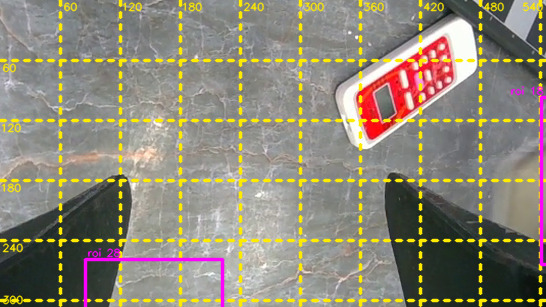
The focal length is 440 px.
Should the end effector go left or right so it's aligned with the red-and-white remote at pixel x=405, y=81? It's right for the red-and-white remote at pixel x=405, y=81.
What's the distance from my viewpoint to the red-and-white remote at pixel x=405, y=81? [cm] 32.6 centimetres.
